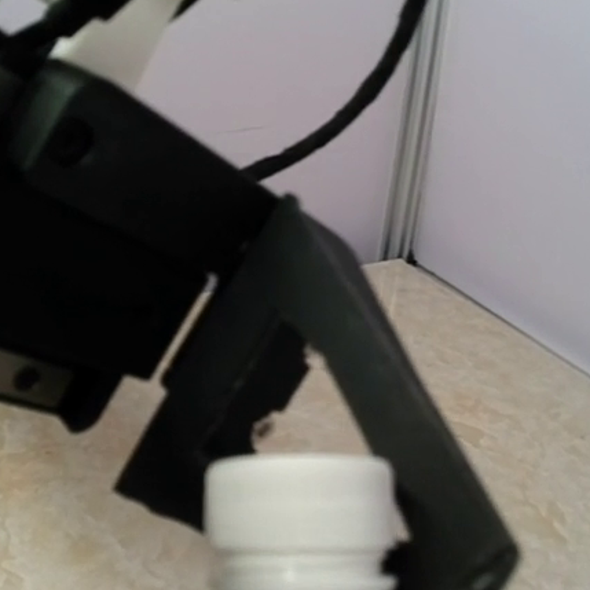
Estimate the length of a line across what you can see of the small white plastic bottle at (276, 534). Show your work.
Real size ≈ 2.5 cm
Edge pixels: (206, 534), (398, 534)
Apparent size = 398 - 206 = 192 px
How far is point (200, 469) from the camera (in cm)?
12.8
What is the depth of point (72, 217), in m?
0.112
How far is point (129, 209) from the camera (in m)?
0.111
